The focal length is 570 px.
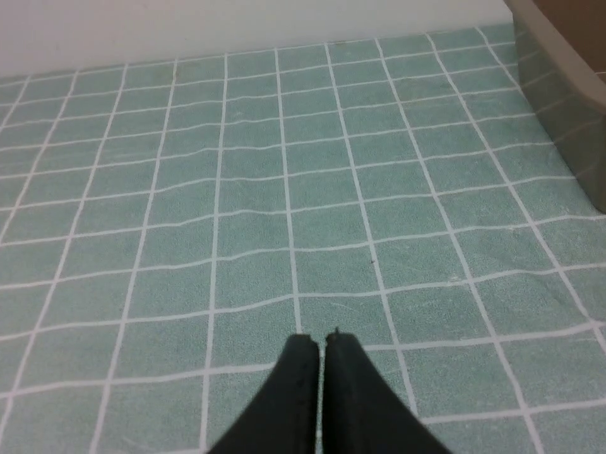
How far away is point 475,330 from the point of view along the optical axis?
28.6cm

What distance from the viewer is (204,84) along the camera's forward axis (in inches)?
20.31

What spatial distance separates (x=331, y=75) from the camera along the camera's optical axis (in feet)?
1.663

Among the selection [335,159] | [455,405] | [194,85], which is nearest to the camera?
[455,405]

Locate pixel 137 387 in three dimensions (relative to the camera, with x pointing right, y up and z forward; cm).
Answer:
(-8.1, -7.8, 27.9)

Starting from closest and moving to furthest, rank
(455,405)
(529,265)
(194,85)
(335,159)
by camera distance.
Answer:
(455,405)
(529,265)
(335,159)
(194,85)

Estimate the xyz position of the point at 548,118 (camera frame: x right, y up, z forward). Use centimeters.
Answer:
(16.9, 7.5, 39.4)

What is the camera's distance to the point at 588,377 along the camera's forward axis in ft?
0.856

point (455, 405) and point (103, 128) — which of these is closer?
point (455, 405)

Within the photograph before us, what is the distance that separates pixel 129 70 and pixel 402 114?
0.271 meters

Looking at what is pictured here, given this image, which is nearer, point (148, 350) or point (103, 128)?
point (148, 350)

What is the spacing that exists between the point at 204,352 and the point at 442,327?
12.2 centimetres

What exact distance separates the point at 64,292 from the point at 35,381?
60 mm

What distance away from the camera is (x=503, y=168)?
384 millimetres

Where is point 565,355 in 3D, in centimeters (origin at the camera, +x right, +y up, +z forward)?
(12.5, -6.1, 27.0)

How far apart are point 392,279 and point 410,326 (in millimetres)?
34

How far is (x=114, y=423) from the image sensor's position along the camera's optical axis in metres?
0.265

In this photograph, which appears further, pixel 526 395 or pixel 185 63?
pixel 185 63

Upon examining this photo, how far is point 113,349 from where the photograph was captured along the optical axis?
11.70 inches

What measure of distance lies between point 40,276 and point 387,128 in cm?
26.1

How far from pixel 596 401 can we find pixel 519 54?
0.281 metres

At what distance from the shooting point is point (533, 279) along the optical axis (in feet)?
1.011

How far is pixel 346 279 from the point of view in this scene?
320 millimetres
